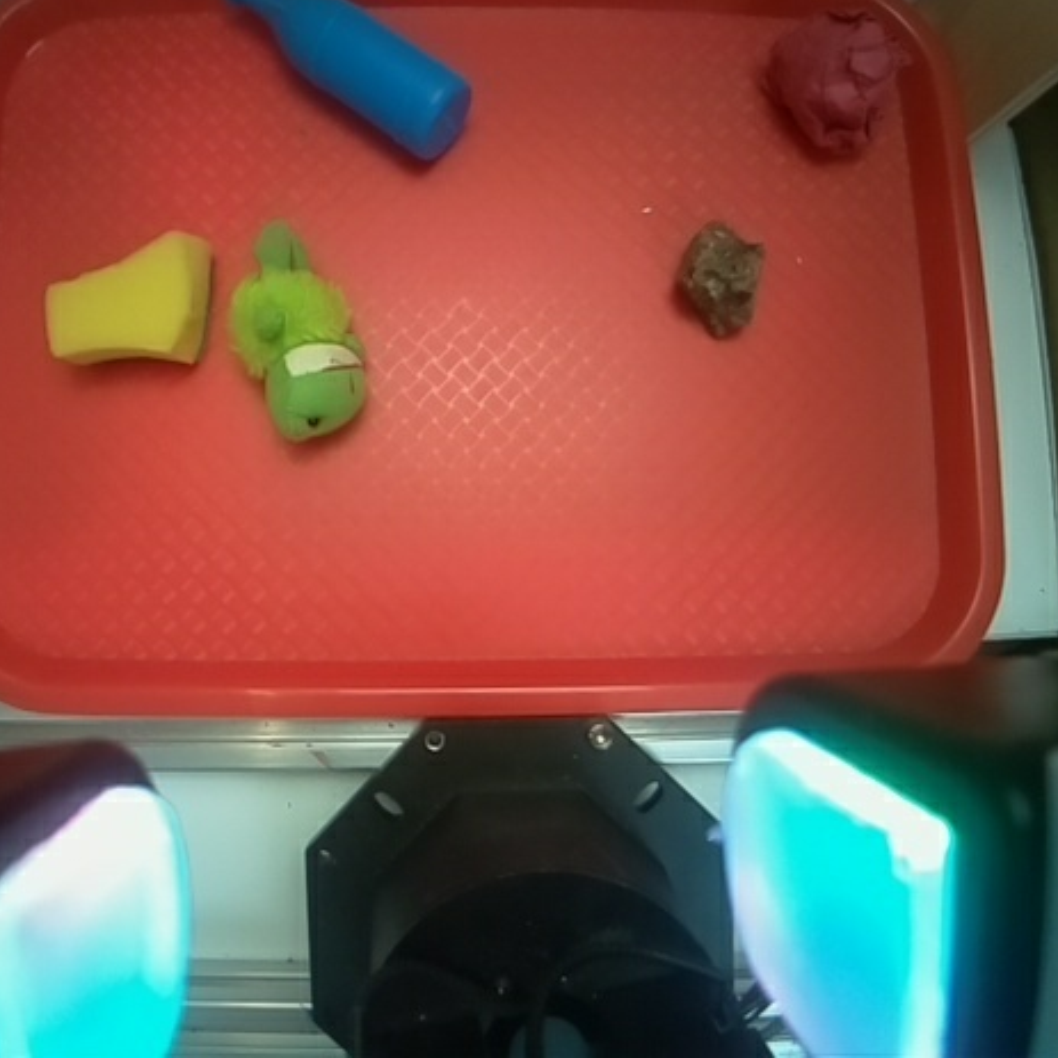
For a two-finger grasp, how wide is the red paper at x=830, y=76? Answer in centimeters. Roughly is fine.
Around 5 centimeters, I'd say.

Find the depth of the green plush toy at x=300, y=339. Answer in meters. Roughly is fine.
Looks like 0.26 meters.

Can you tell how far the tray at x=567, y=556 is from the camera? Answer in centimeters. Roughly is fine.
Its depth is about 29 centimeters.

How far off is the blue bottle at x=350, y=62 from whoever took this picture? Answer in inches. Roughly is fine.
The depth is 11 inches.

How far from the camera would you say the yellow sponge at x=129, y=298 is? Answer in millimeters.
Looks like 278 millimeters.

